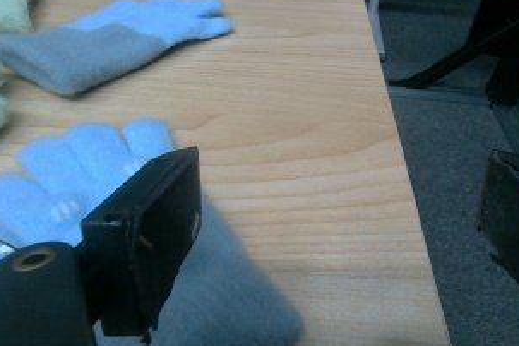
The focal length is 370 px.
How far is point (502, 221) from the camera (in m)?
0.084
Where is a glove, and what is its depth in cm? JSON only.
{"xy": [69, 57], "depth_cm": 18.7}
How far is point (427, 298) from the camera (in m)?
0.127
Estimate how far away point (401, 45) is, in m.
1.479
